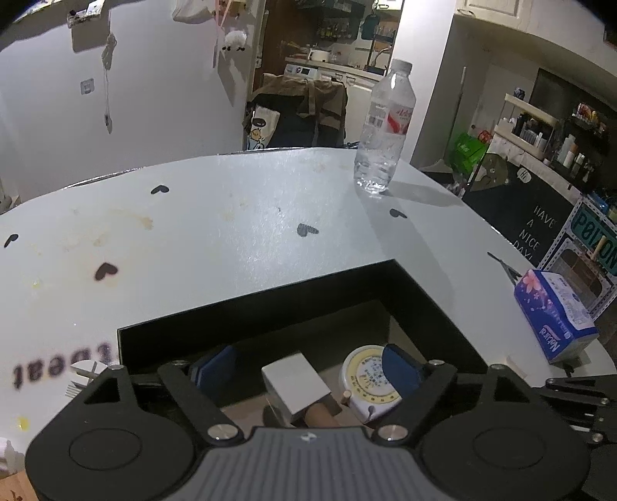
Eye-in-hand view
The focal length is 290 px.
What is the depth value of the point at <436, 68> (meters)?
roughly 1.217m
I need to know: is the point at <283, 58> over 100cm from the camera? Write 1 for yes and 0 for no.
1
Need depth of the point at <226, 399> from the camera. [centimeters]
roughly 18.2cm
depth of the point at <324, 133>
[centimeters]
roughly 118.3cm
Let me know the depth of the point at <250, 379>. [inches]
roughly 7.7in
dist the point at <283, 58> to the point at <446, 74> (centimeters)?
roughly 213.4cm
